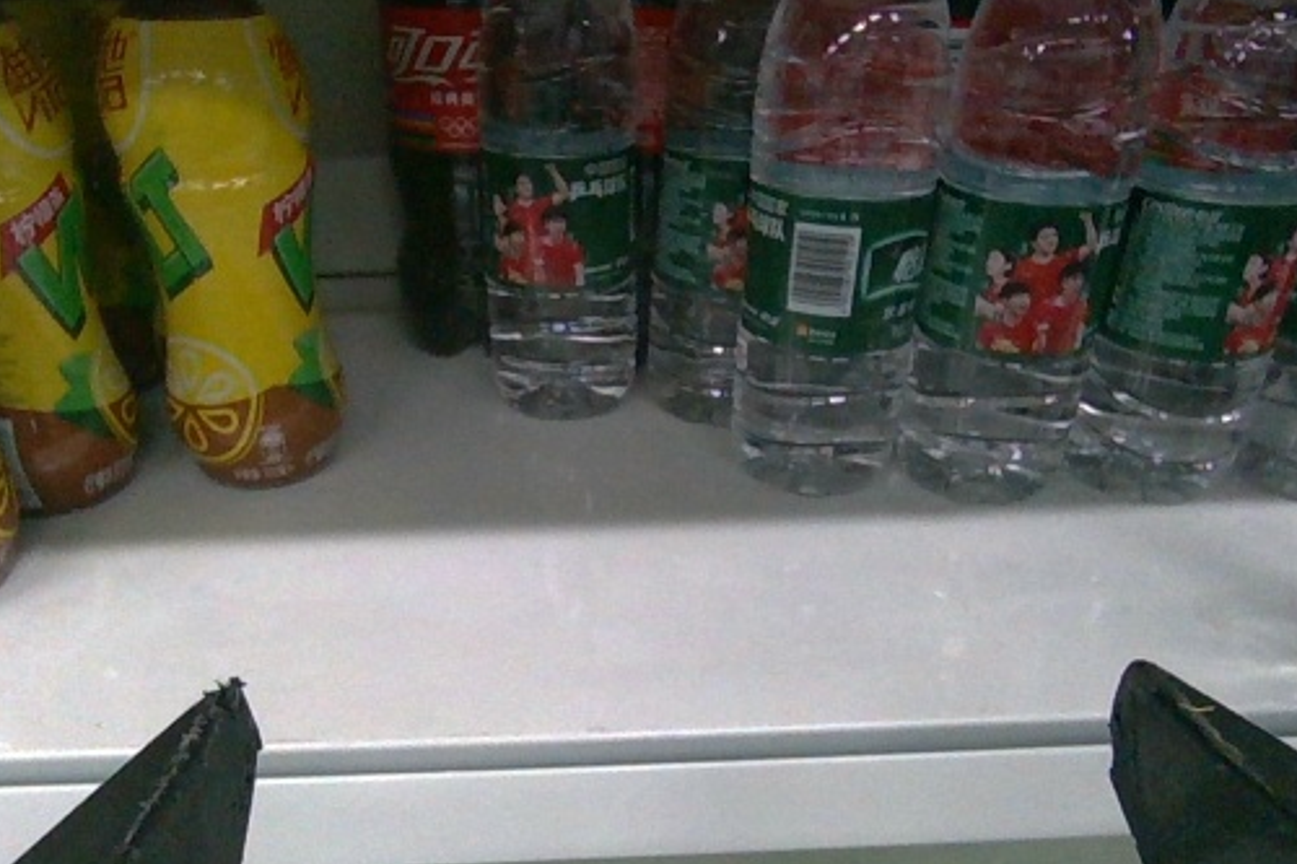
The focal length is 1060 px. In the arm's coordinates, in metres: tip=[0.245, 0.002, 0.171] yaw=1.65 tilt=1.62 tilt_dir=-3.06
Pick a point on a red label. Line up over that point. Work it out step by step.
Red label: pixel (429, 110)
Spot straight below the gripper: below the picture
Offset right in the picture: about -0.076 m
Offset up in the picture: about 0.399 m
Picture right, in the arm's axes = (cos(yaw), sin(yaw)) = (cos(1.65), sin(1.65)) = (-0.079, 0.997)
Picture up, in the arm's axes = (-sin(yaw), cos(yaw)) = (-0.997, -0.079)
Move = offset right * picture right + offset up * picture up = -0.076 * (-0.079, 0.997) + 0.399 * (-0.997, -0.079) = (-0.392, -0.107) m
Target = tip + move = (0.245, 0.002) + (-0.392, -0.107) = (-0.147, -0.105) m
Distance to move = sqrt((-0.392)^2 + (-0.107)^2) = 0.406 m
Lined up before the move (within 0.02 m)? 0.406 >= 0.02, so no
